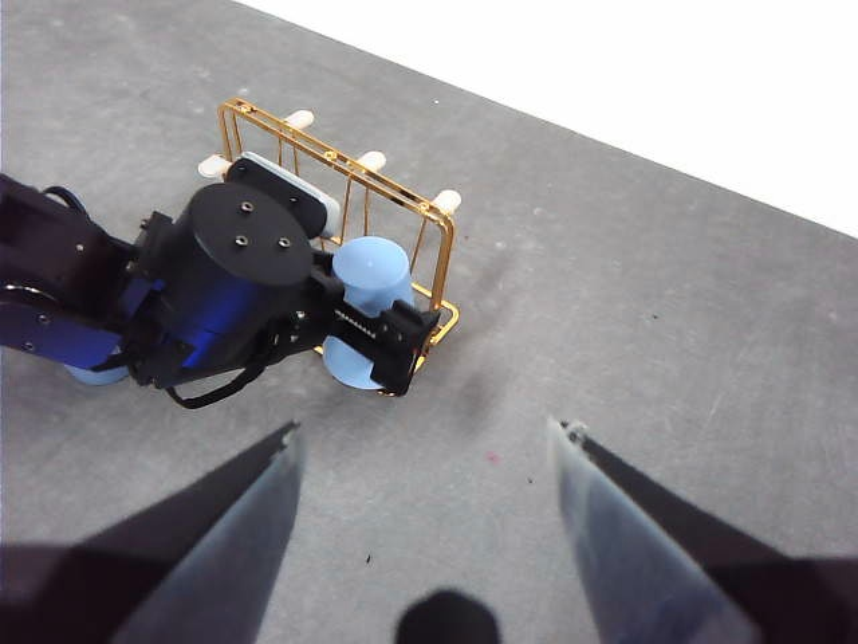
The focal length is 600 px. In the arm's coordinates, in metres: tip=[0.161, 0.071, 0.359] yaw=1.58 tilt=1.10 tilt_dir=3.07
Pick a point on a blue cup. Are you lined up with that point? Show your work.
Blue cup: at (370, 264)
Where the gripper would land if lowered straight down: below the image
Offset right in the image ≈ -0.019 m
Offset up in the image ≈ 0.250 m
Image right, in the arm's axes = (cos(yaw), sin(yaw)) = (cos(1.58), sin(1.58)) = (-0.009, 1.000)
Image up, in the arm's axes = (-sin(yaw), cos(yaw)) = (-1.000, -0.009)
Move = offset right × image right + offset up × image up = -0.019 × (-0.009, 1.000) + 0.250 × (-1.000, -0.009) = (-0.250, -0.021) m
Target = tip + move = (0.161, 0.071) + (-0.250, -0.021) = (-0.089, 0.050) m
Length of the move = √((-0.250)² + (-0.021)²) = 0.251 m
Lined up (within 0.02 m)? 0.251 ≥ 0.02, so no
